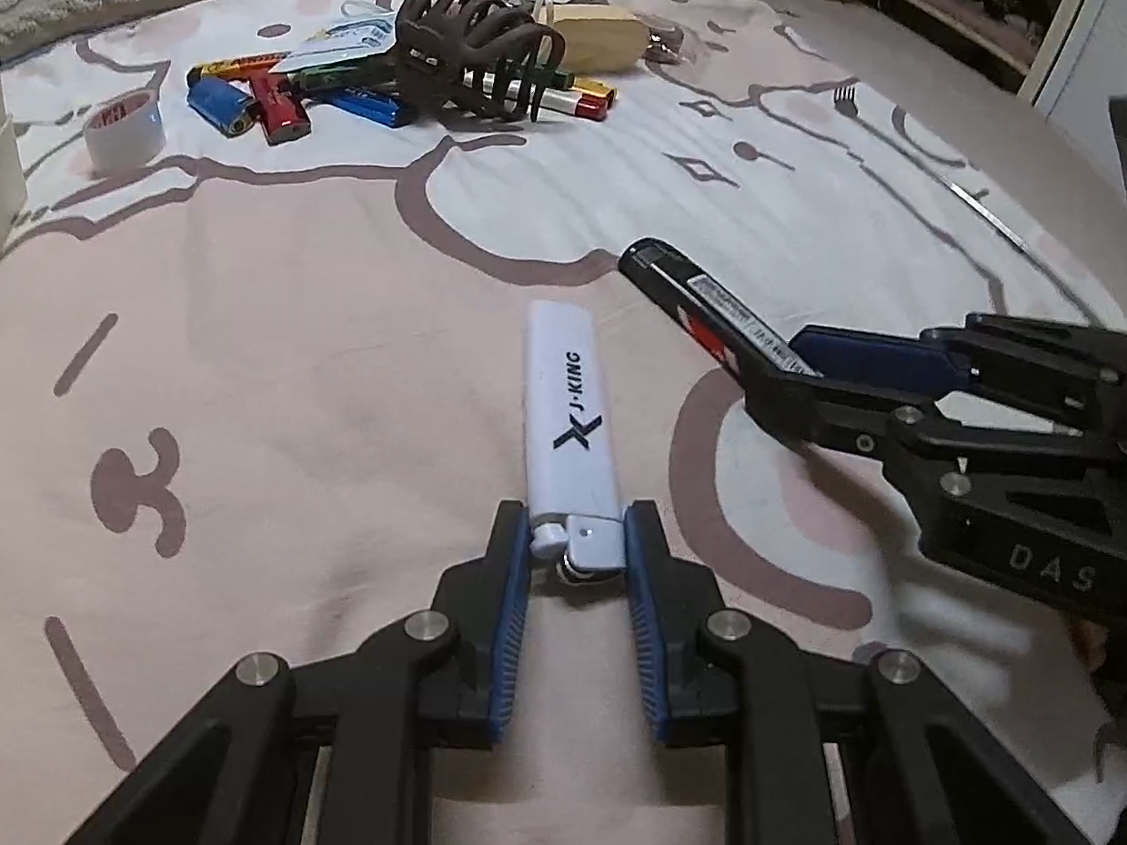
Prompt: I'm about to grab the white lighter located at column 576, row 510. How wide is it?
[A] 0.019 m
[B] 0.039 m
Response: A

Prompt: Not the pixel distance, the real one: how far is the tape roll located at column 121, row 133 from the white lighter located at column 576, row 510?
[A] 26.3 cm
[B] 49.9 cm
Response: A

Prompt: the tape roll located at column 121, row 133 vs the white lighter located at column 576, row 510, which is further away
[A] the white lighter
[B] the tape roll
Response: B

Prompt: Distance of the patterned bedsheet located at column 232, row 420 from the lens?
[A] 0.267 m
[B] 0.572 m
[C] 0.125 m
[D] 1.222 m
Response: C

